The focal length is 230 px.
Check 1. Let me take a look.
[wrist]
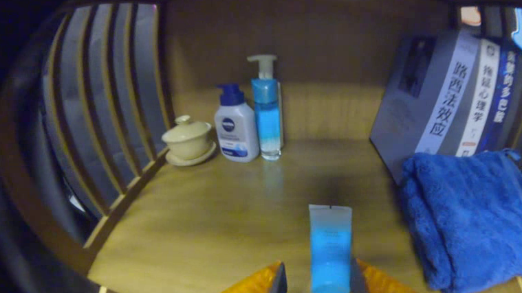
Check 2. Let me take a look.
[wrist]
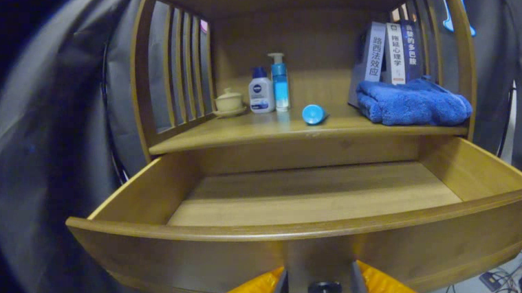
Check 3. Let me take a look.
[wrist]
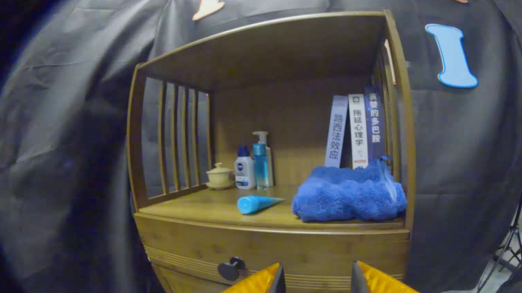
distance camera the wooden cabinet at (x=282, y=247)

299 mm

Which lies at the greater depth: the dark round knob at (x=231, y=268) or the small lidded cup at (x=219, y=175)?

the small lidded cup

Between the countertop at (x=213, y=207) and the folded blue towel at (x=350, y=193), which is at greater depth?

the countertop

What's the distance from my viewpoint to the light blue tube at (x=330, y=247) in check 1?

163 mm

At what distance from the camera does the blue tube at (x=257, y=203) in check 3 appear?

386 mm

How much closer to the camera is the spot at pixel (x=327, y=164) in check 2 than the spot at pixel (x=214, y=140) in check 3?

363 mm

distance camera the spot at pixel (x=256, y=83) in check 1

308 mm

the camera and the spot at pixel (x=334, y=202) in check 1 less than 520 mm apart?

yes

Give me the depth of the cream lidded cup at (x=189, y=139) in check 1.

340 mm

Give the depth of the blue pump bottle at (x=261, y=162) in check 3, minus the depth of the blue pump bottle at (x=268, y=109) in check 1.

314 mm

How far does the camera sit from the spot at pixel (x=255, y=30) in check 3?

383 mm

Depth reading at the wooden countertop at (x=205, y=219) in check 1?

251 mm

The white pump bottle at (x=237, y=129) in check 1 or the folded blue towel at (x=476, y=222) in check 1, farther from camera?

the white pump bottle

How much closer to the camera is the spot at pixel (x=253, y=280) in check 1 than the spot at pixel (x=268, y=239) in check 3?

201 mm

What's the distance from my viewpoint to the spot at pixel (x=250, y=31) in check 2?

597 mm

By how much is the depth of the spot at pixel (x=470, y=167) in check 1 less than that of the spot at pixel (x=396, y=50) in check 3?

85 mm

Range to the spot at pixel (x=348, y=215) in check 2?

272 mm

